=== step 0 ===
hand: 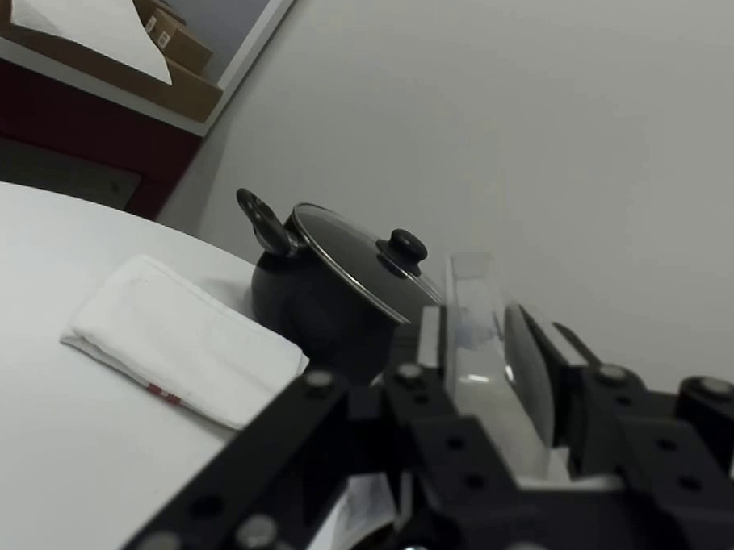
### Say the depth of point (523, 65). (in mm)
931

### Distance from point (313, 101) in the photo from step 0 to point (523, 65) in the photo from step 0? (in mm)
416

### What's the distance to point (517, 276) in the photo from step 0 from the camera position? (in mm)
916

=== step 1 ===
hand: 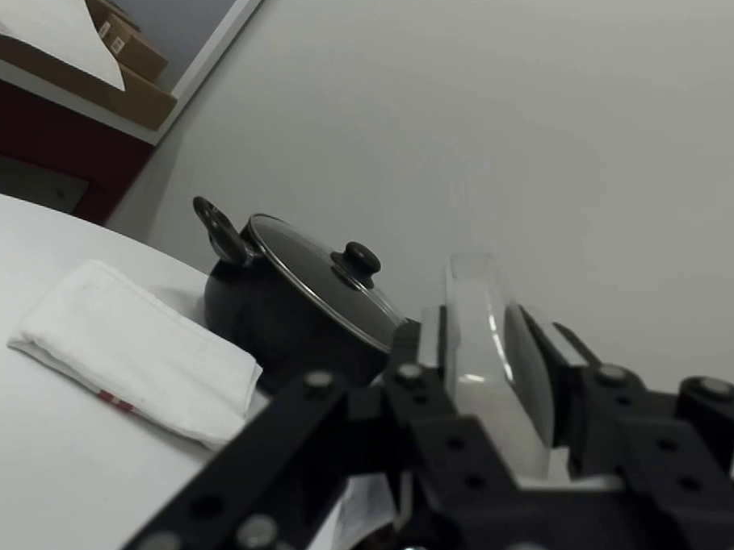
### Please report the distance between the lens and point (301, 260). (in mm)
590

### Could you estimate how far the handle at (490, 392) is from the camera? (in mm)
147

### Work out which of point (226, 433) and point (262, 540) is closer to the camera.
point (262, 540)

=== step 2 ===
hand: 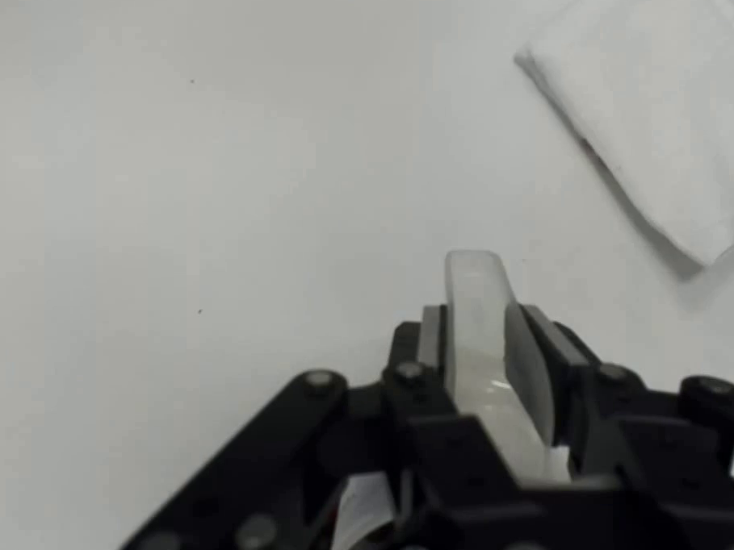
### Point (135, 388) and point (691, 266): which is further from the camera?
point (691, 266)

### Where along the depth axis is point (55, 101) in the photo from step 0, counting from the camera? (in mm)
878

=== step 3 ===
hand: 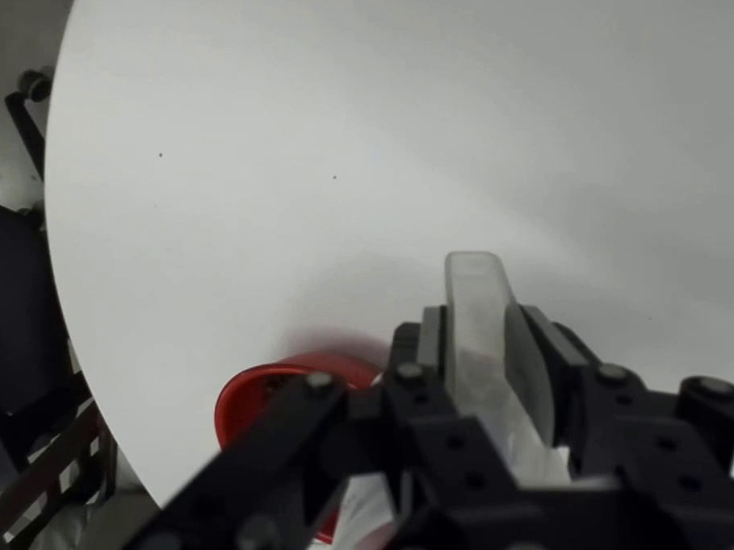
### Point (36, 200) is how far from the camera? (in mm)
1709

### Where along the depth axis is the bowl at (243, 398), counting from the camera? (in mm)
408

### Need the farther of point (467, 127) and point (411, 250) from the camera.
point (411, 250)

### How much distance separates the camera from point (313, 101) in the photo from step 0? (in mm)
1155

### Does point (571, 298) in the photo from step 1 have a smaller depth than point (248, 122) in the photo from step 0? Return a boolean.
True

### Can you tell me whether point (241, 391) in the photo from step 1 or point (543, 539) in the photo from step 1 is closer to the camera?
point (543, 539) in the photo from step 1

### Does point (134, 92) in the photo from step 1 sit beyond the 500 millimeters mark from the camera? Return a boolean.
True

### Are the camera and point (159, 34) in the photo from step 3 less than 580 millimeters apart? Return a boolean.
True

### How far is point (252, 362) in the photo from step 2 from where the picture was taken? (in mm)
306

